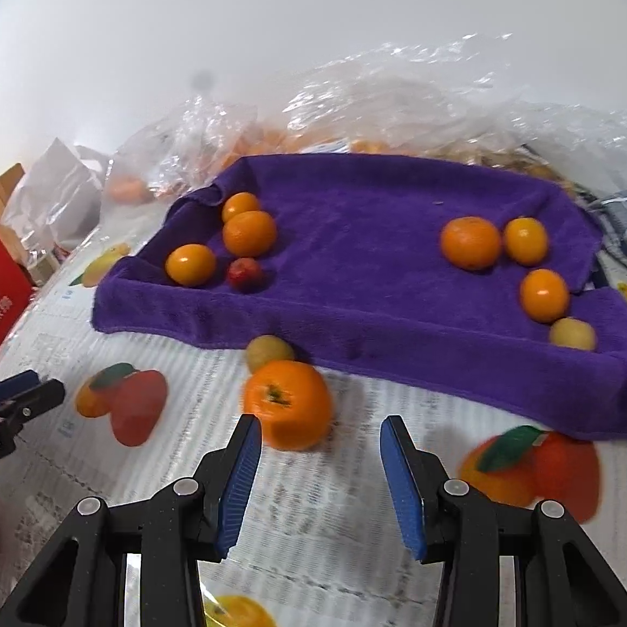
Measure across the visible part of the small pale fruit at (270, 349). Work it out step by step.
Actual span ≈ 2.3 cm
Edge pixels: (245, 358), (288, 344)
Span in pixels = √((288 - 245)² + (358 - 344)²) = 45 px
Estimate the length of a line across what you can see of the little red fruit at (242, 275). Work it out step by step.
Actual span ≈ 2.4 cm
Edge pixels: (228, 283), (260, 267)
Span in pixels = √((260 - 228)² + (283 - 267)²) = 36 px
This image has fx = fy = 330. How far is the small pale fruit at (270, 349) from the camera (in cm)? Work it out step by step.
Depth = focal length × actual span / span in pixels = 330 × 2.3 / 45 = 16.9 cm
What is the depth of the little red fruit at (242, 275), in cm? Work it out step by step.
Depth = focal length × actual span / span in pixels = 330 × 2.4 / 36 = 22.0 cm
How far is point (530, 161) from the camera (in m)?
0.255
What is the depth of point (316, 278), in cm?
22.1
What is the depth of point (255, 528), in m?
0.131
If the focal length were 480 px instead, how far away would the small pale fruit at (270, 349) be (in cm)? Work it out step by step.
Depth = focal length × actual span / span in pixels = 480 × 2.3 / 45 = 24.5 cm
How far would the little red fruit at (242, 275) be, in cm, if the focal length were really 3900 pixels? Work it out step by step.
Depth = focal length × actual span / span in pixels = 3900 × 2.4 / 36 = 260.0 cm
